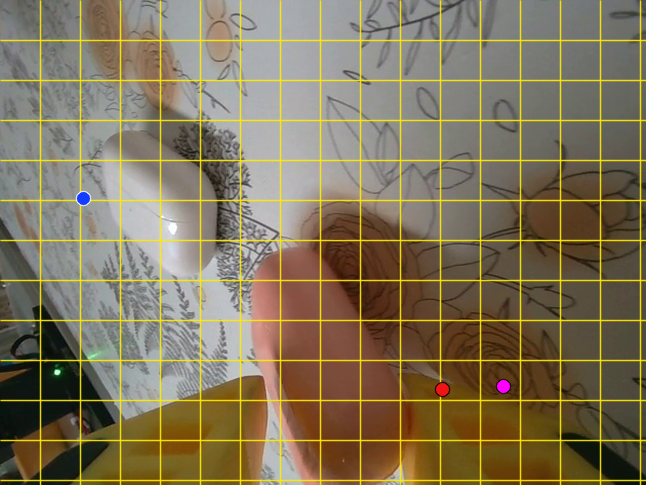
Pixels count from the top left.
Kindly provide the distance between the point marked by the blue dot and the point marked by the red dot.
248 millimeters.

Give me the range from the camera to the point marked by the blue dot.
245 millimeters.

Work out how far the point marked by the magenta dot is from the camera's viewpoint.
87 millimeters.

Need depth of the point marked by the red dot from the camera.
80 millimeters.

